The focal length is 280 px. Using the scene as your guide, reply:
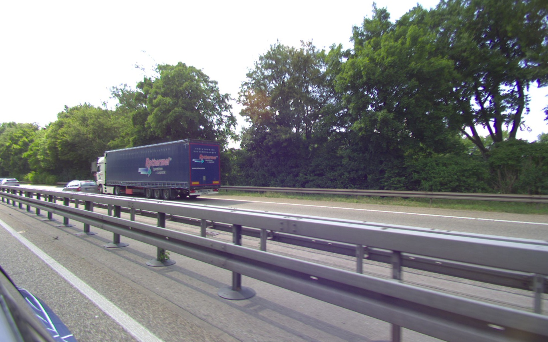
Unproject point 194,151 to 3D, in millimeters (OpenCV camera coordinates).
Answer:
(-4711, -1144, 17787)

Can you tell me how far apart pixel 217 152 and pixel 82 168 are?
46798mm

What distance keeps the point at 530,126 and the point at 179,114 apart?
31423 millimetres

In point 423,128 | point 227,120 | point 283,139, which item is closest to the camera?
point 423,128

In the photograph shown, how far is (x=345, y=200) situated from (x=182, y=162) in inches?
419

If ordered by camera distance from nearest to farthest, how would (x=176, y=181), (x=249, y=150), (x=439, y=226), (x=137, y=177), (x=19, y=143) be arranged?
(x=439, y=226) < (x=176, y=181) < (x=137, y=177) < (x=249, y=150) < (x=19, y=143)

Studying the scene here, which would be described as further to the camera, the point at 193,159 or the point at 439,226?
the point at 193,159

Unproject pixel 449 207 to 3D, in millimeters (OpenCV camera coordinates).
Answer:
(8506, 1702, 13485)

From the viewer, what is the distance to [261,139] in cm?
2302

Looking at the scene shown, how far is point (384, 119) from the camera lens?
15965 millimetres

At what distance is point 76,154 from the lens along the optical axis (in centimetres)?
4783

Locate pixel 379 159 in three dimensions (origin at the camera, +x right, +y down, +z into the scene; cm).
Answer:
(727, -70, 1880)

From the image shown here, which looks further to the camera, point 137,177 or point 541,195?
point 137,177

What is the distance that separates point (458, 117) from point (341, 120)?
7.07 metres

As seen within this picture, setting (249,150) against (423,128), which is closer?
(423,128)

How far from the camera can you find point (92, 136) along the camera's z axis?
44334 mm

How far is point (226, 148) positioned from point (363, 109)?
8855mm

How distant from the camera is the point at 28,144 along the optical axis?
7504 centimetres

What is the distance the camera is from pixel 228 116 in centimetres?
3395

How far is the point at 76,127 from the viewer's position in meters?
44.0

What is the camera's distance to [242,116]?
24215mm

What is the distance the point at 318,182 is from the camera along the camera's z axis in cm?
2133

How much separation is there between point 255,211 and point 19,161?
87.8 meters
